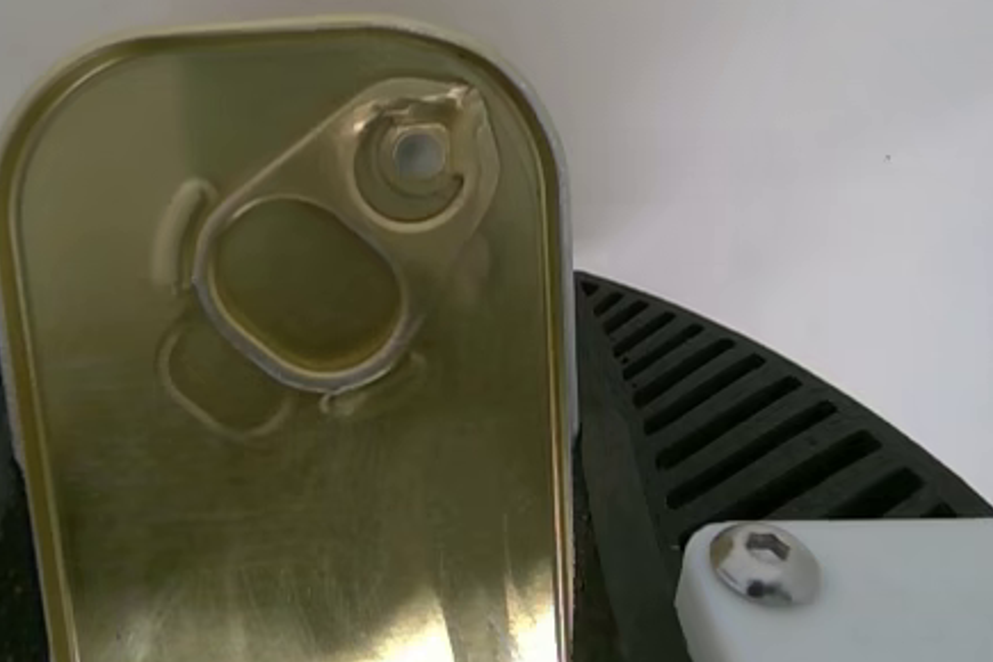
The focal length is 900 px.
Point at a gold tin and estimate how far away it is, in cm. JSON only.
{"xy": [281, 275], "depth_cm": 8.4}
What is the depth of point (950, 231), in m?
0.153
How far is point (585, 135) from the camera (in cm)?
14.9
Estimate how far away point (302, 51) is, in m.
0.082
